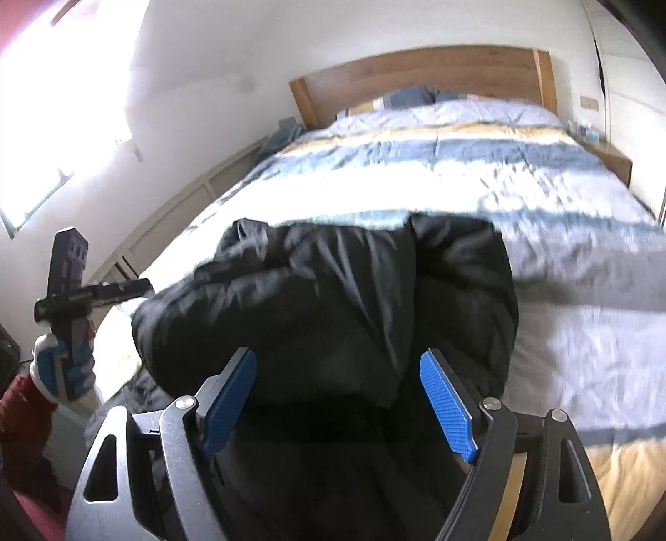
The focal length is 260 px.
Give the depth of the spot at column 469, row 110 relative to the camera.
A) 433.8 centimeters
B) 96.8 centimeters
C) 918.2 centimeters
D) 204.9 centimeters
B)
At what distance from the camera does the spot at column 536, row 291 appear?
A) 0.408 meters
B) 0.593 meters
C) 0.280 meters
C)
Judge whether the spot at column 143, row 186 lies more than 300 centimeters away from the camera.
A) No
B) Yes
A)
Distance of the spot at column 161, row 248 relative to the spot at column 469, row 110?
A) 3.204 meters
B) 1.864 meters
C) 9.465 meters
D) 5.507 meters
B)
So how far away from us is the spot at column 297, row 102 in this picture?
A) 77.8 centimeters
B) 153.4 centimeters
B)
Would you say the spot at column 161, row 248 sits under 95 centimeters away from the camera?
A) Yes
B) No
B)
